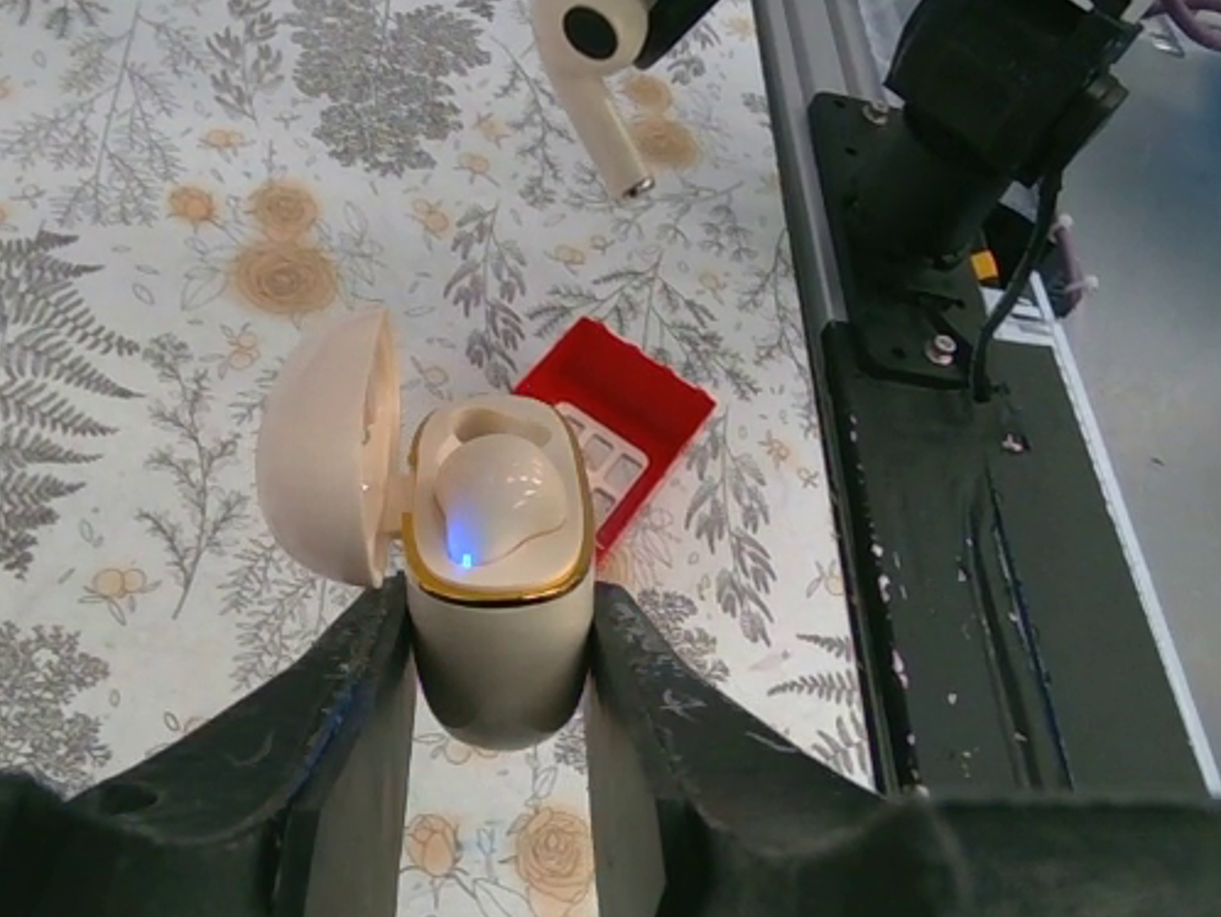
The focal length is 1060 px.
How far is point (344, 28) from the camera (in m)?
0.542
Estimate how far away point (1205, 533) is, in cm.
47.0
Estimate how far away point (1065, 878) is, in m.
0.032
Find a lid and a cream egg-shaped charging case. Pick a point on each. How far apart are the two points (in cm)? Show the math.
Lid: pixel (329, 408), depth: about 11.8 cm
Cream egg-shaped charging case: pixel (481, 506), depth: about 12.0 cm
Gap in the image plane: about 2.0 cm
Depth gap = 12.0 - 11.8 = 0.2 cm
Distance = sqrt(gap in the image plane^2 + depth gap^2) = sqrt(2.0^2 + 0.2^2) = 2.0 cm
